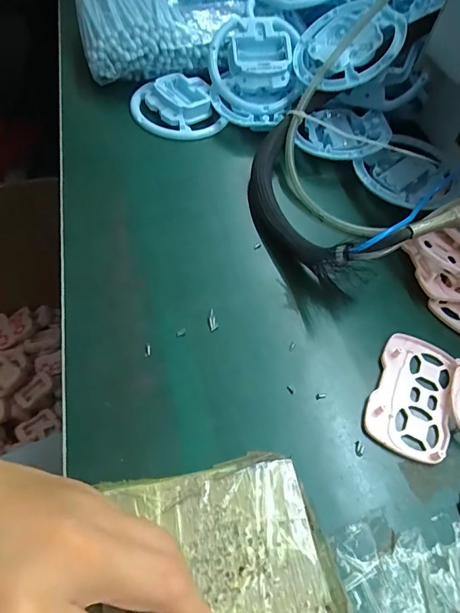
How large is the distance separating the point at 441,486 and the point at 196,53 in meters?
0.483

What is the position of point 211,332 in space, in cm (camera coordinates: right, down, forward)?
(-1.4, 1.9, 30.0)

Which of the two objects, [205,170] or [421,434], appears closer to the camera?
[421,434]

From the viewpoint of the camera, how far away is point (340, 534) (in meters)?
0.235

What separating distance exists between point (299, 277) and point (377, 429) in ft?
0.416

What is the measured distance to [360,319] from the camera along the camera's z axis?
0.314m

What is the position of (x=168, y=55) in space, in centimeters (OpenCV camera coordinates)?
(-6.8, -27.9, 45.1)

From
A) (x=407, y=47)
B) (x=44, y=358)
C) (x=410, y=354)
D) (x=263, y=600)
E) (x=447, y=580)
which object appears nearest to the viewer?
(x=263, y=600)

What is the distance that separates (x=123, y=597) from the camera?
14.7 centimetres

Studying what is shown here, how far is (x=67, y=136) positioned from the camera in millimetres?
414

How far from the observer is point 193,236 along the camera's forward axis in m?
0.347

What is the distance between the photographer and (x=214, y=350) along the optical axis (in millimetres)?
291

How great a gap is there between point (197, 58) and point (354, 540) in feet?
1.612

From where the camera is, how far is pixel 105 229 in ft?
1.082

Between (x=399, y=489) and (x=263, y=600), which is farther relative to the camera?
(x=399, y=489)

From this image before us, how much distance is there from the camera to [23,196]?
0.716 m

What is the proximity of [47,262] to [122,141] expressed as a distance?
0.568 m

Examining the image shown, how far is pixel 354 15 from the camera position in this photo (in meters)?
0.416

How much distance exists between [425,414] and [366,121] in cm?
31.6

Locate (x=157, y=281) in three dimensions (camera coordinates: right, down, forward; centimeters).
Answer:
(-5.6, -1.9, 31.2)

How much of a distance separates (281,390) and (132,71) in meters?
0.395

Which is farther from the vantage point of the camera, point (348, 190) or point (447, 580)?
point (348, 190)

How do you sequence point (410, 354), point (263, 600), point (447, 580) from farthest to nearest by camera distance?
point (410, 354) → point (447, 580) → point (263, 600)
